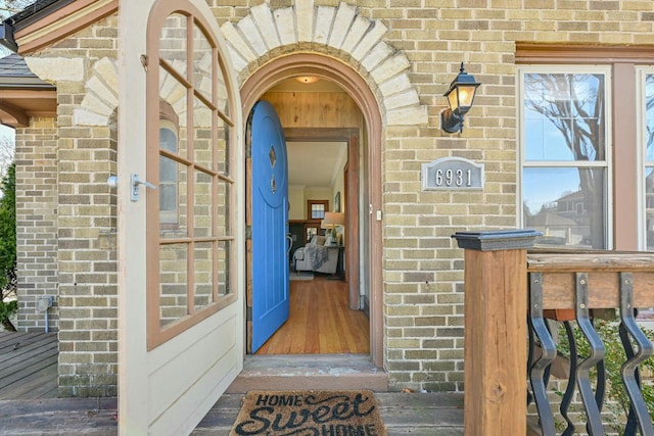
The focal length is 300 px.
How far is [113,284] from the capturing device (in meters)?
2.00

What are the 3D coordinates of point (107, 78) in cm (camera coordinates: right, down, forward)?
(-145, -93, 201)

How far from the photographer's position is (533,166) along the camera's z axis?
2299 mm

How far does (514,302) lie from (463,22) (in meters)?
1.95

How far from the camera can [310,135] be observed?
3.45 metres

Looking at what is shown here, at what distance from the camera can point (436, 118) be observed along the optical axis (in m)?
2.11

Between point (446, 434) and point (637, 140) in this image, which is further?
point (637, 140)

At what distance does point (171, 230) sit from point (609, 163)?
9.86ft

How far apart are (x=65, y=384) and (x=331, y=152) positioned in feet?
18.4

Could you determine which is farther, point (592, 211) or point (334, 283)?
point (334, 283)

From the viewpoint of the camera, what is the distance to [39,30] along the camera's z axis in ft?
6.36

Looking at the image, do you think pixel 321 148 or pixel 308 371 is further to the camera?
pixel 321 148

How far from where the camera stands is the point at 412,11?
2098mm

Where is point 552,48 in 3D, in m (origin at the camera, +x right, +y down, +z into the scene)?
(1.63, -1.23, 2.20)

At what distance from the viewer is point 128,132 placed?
1.13m

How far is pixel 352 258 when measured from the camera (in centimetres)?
379

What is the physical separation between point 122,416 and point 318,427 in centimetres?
101

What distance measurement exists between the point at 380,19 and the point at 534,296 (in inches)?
76.6

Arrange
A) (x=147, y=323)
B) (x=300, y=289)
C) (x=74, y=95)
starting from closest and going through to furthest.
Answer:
1. (x=147, y=323)
2. (x=74, y=95)
3. (x=300, y=289)

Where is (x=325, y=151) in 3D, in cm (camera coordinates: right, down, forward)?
(-3, -143, 655)

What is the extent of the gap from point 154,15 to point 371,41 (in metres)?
1.35

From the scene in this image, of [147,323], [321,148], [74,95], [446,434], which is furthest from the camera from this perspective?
[321,148]

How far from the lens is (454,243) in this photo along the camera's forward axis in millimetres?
2100
